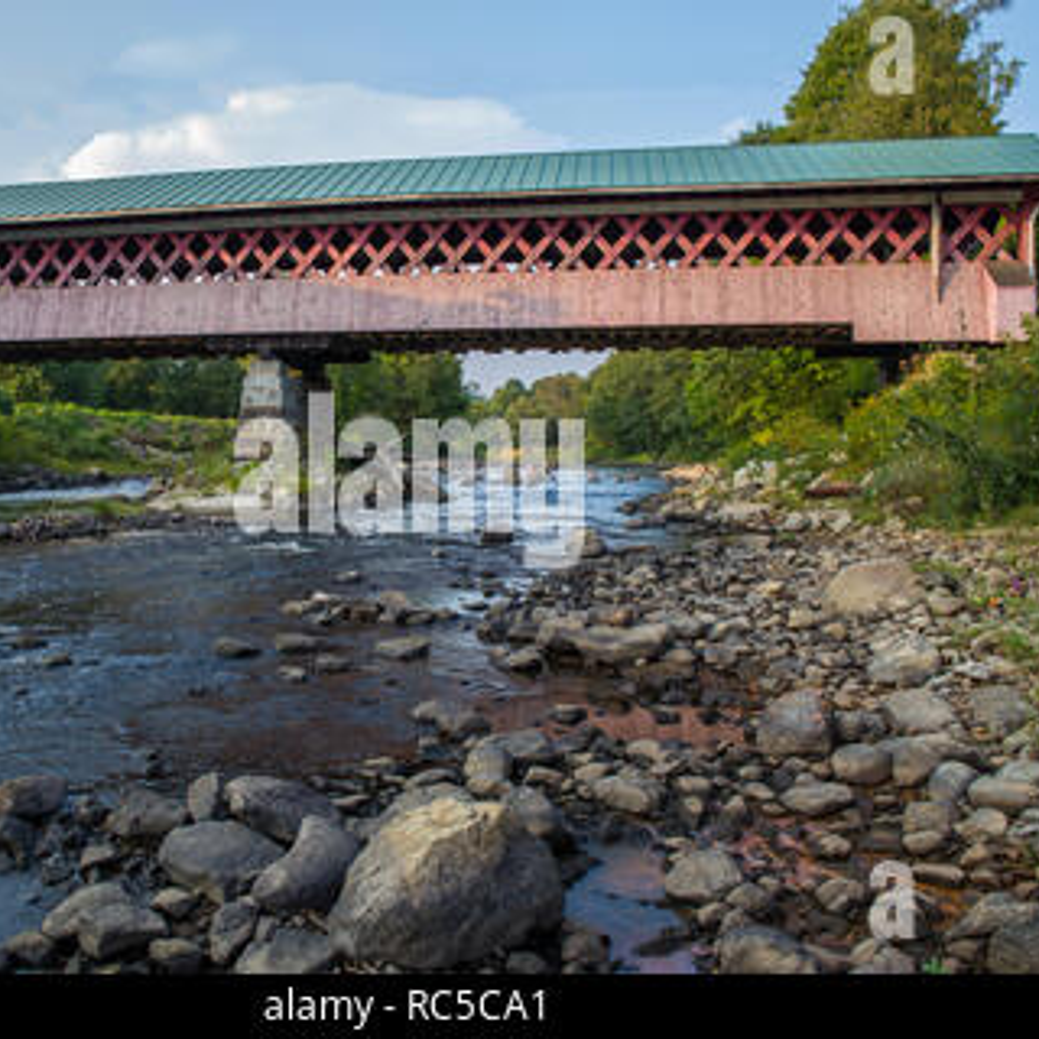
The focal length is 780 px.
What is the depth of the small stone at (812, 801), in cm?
346.8
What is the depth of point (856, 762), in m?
3.729
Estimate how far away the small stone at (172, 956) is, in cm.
246.1
